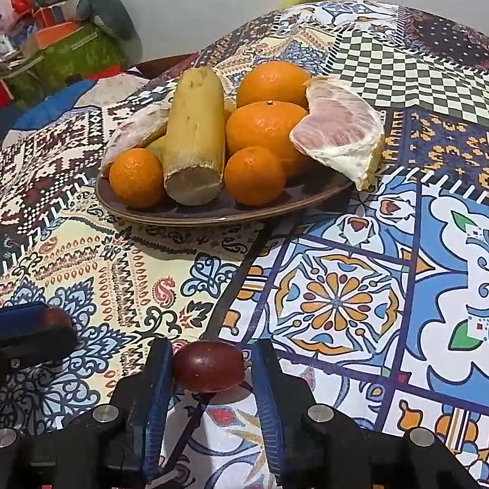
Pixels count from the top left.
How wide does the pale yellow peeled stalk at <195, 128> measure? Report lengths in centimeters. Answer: roughly 3.5cm
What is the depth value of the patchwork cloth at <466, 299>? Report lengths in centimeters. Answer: roughly 12.5cm
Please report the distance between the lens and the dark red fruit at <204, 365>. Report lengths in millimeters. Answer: roughly 116mm
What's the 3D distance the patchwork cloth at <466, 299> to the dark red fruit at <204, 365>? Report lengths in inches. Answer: roughly 4.9in
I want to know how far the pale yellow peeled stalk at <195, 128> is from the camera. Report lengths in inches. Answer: roughly 7.2in
